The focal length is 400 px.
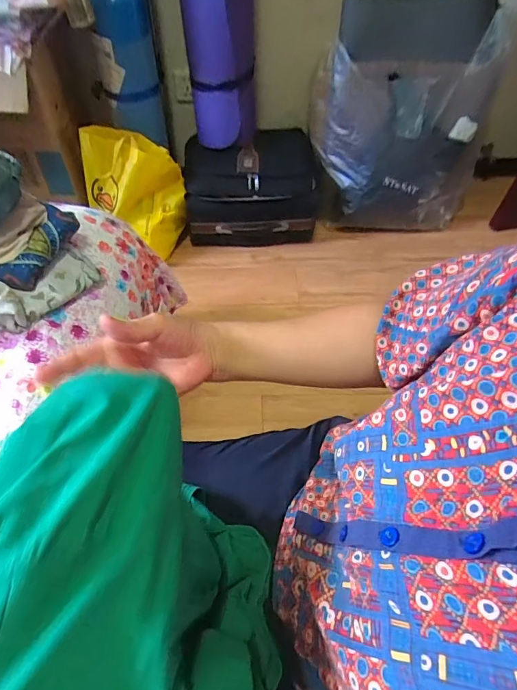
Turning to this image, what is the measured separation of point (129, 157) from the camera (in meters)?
1.268

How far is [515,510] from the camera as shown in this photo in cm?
20.9

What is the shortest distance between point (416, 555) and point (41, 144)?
144.5 centimetres

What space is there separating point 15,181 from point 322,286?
954mm

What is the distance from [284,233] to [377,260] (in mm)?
331

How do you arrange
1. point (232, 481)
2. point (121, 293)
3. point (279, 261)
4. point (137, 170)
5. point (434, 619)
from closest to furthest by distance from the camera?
1. point (434, 619)
2. point (232, 481)
3. point (121, 293)
4. point (137, 170)
5. point (279, 261)

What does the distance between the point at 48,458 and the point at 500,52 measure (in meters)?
1.498

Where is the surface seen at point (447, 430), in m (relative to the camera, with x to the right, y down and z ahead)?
(0.120, 0.056, 0.265)

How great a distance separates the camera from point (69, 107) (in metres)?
1.273

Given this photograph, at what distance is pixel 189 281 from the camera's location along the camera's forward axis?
4.441 ft

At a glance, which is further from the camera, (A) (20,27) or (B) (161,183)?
(B) (161,183)

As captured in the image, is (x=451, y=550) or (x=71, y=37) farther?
(x=71, y=37)

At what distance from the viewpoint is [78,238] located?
727mm

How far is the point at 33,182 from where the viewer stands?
1.350m

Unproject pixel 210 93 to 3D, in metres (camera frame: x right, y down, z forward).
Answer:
(-0.154, -0.770, 1.319)

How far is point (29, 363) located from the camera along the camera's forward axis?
555 millimetres

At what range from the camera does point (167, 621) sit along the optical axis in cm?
24.6

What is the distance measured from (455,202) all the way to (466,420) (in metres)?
1.387

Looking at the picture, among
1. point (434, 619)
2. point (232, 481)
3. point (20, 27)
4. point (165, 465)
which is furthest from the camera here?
point (20, 27)

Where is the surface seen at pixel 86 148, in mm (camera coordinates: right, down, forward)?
(-521, -584, 1237)

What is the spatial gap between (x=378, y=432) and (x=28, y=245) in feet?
1.917

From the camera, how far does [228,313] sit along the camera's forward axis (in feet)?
4.340

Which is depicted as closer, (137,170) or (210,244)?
(137,170)
